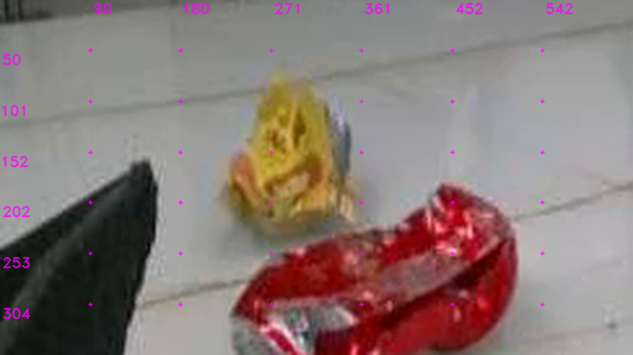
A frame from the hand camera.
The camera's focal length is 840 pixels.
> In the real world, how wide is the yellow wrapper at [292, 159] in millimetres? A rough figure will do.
About 64 mm, judging by the image.
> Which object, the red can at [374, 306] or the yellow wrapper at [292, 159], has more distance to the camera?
That would be the yellow wrapper.
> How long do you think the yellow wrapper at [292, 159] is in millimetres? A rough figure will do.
close to 94 mm
